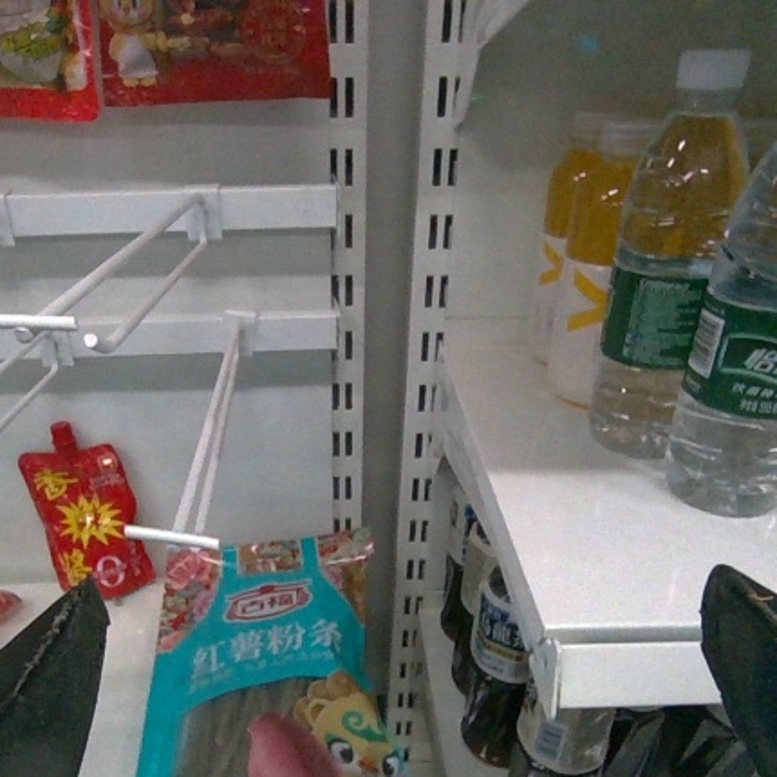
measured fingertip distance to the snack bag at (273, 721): 0.44 m
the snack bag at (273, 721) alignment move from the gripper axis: left: 0.05 m and down: 0.35 m
